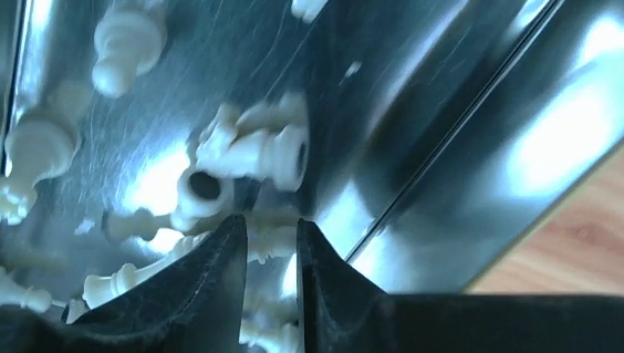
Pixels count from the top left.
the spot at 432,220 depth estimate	158 millimeters
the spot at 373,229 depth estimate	163 millimeters
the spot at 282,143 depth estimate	132 millimeters
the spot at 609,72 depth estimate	127 millimeters
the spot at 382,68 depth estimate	127 millimeters
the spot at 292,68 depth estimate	128 millimeters
